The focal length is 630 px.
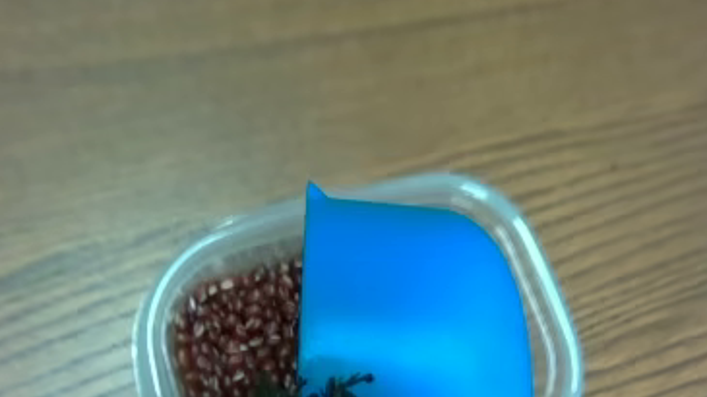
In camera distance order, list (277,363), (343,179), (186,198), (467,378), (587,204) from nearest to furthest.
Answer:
(467,378) < (277,363) < (186,198) < (343,179) < (587,204)

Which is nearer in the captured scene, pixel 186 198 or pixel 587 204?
pixel 186 198

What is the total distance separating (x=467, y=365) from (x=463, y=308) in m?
0.011

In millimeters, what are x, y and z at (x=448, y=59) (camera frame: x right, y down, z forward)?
(55, -81, 368)

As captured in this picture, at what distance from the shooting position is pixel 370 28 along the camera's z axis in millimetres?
361

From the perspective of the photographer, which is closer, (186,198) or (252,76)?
(186,198)

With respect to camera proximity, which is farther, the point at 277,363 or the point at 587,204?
the point at 587,204

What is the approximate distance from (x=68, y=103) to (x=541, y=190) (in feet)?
0.833

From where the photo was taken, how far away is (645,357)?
33.8 cm

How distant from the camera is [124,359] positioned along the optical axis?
0.890 ft

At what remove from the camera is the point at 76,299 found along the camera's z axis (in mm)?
274

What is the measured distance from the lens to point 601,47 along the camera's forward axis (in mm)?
401

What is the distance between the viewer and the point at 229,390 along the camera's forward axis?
239 mm

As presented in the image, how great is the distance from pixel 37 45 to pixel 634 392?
351mm

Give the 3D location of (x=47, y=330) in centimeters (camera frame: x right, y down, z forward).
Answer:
(-13.3, 5.7, 26.7)

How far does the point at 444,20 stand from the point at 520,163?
0.319 feet

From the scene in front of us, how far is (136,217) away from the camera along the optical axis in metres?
0.293

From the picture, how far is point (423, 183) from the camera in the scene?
0.833 ft

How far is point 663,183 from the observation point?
0.378 m

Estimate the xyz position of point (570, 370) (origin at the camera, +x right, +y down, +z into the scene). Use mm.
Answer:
(83, 66, 245)

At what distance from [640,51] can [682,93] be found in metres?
0.038

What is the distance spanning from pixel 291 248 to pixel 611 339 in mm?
187

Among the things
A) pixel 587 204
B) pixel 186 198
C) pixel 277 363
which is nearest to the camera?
pixel 277 363
